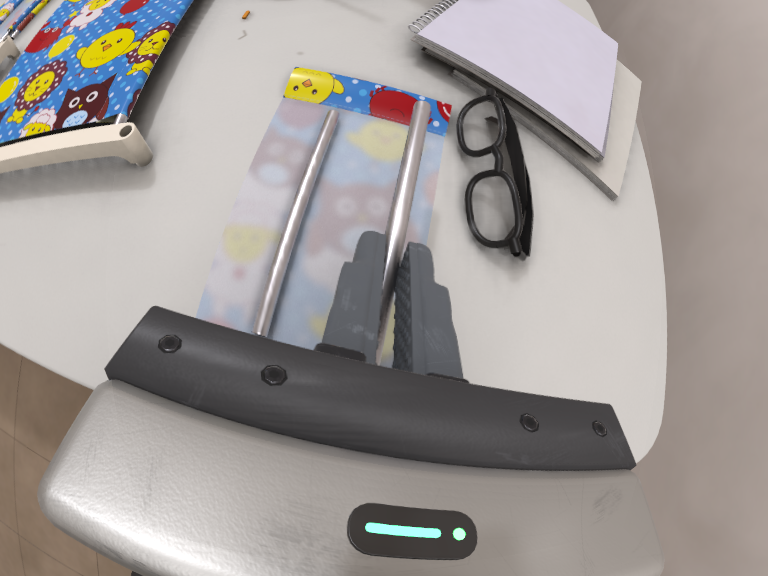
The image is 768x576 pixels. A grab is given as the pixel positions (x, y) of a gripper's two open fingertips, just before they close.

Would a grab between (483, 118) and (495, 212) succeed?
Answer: No

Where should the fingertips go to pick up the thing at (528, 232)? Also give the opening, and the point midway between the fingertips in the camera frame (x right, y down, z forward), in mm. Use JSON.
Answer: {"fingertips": [[447, 163], [535, 183]], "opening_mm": 74, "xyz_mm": [81, -85, 244]}

